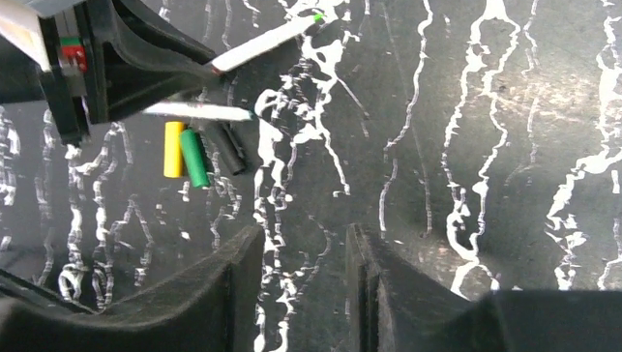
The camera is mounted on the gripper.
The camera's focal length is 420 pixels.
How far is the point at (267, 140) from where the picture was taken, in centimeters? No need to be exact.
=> Around 29 centimeters.
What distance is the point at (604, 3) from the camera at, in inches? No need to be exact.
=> Looks like 8 inches.
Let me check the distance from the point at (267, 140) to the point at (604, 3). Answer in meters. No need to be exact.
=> Around 0.20 meters, point to point.
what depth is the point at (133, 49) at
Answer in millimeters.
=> Approximately 208 millimeters.
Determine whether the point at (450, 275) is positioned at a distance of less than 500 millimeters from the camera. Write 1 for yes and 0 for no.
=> 1
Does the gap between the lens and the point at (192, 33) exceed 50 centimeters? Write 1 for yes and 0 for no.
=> 0
